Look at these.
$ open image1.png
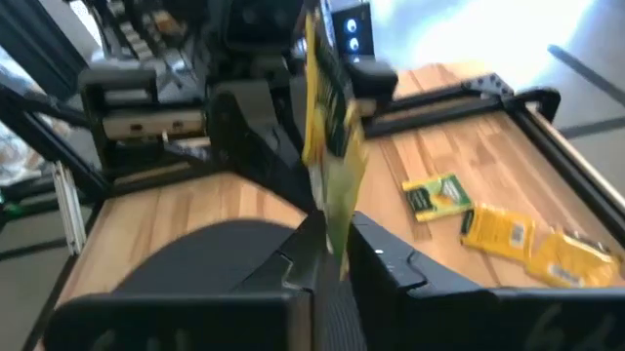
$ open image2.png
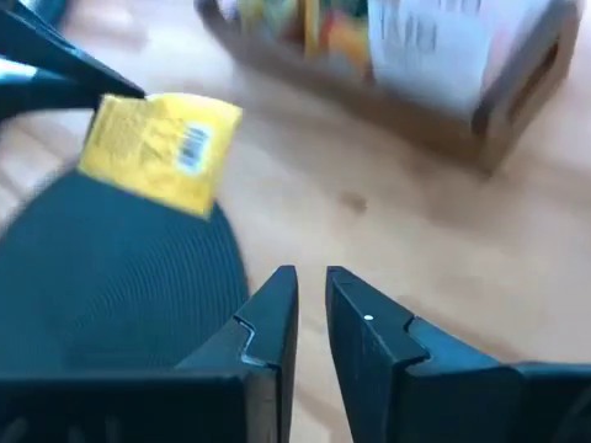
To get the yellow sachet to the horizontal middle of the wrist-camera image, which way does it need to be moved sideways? Right.
